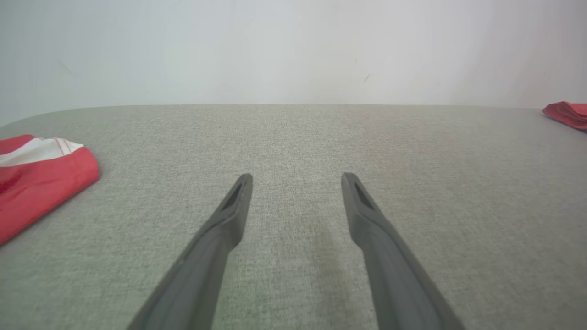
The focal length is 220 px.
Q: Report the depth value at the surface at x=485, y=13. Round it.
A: Looks like 17 in.
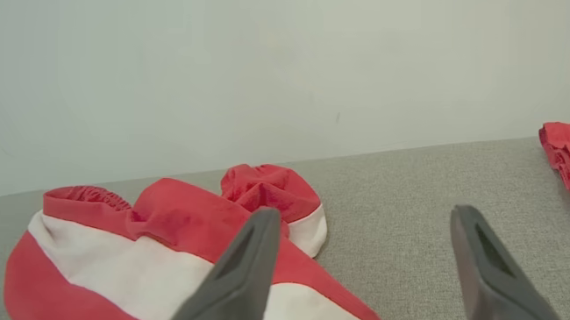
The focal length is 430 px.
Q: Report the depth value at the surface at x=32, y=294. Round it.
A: Looks like 10 in.
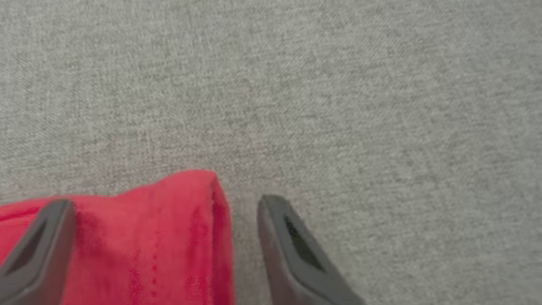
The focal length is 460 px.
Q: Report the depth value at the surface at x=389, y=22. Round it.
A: Looks like 6 in.
